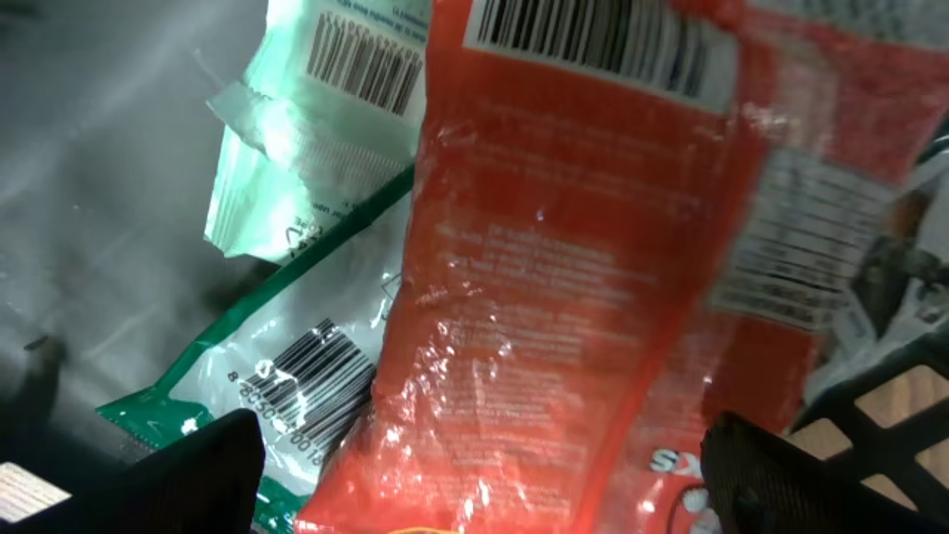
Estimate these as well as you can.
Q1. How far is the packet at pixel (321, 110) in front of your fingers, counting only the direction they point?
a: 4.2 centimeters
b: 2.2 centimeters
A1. a

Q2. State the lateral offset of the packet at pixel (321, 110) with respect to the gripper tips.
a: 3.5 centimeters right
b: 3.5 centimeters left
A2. b

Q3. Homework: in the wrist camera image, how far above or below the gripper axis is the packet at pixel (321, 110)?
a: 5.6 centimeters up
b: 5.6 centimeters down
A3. a

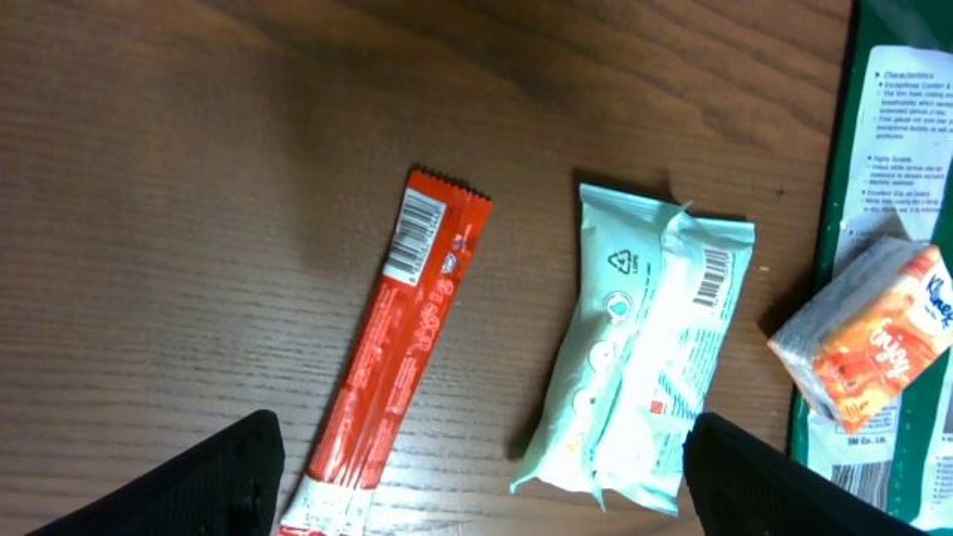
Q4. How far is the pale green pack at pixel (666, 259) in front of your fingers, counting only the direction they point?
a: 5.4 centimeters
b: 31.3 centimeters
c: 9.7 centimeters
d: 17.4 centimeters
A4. c

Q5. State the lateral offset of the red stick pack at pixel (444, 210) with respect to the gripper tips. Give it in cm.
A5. 1.3 centimeters left

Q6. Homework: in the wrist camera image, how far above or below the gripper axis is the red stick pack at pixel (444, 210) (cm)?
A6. 1.2 centimeters up

